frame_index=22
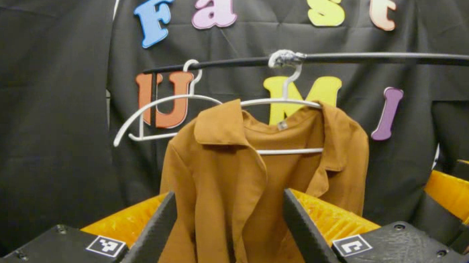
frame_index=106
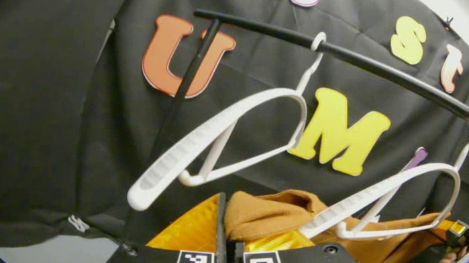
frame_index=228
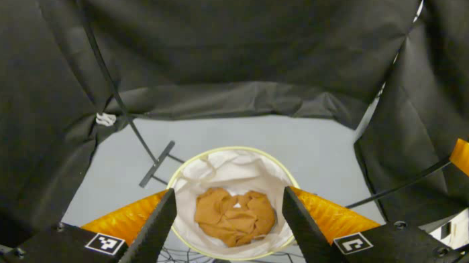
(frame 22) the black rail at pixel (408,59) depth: 211mm.
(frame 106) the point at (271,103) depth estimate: 668mm.
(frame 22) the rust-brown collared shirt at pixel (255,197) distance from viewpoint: 306mm.
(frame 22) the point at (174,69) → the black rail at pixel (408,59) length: 480mm.
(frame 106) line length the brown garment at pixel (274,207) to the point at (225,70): 620mm.
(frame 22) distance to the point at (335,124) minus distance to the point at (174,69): -176mm.
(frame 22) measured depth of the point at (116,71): 913mm.
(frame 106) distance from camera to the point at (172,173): 88mm.
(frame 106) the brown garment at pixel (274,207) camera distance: 113mm.
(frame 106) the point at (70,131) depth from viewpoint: 606mm.
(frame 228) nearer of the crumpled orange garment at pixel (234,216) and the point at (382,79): The crumpled orange garment at pixel (234,216).
